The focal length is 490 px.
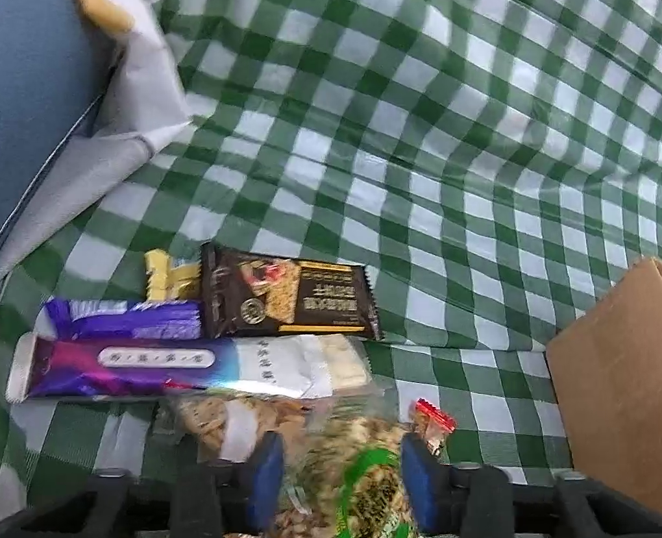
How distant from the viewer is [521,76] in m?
0.462

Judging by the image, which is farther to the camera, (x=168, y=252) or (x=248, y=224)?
(x=248, y=224)

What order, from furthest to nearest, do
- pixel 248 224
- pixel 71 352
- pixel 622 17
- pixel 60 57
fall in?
pixel 622 17
pixel 248 224
pixel 60 57
pixel 71 352

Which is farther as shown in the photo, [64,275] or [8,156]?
[64,275]

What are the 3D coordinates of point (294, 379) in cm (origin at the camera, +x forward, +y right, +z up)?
(23.6, -1.9, -5.5)

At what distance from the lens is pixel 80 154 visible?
0.299 metres

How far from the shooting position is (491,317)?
15.51 inches

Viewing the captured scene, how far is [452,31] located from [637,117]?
28.0 cm

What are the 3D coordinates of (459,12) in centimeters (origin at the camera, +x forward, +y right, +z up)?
(42.4, 12.4, 26.1)

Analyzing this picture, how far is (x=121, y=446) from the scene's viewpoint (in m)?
0.212

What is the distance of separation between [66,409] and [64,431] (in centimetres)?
1.3

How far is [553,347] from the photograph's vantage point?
0.385 metres

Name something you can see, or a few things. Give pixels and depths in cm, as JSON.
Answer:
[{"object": "small red-and-gold sweet", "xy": [431, 422], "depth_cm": 28.9}, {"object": "smaller purple wrapper", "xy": [123, 318], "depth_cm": 23.9}, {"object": "dark brown bar", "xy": [292, 302], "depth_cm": 27.7}, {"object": "yellow sweet", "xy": [165, 279], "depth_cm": 28.1}, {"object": "long purple-and-white bar", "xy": [175, 370], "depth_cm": 21.6}]

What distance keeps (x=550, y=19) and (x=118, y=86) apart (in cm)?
43.6

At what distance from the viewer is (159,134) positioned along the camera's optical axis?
0.316 meters

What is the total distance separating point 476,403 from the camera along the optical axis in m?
0.328

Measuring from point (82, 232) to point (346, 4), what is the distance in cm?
29.6

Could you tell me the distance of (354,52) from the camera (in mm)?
426
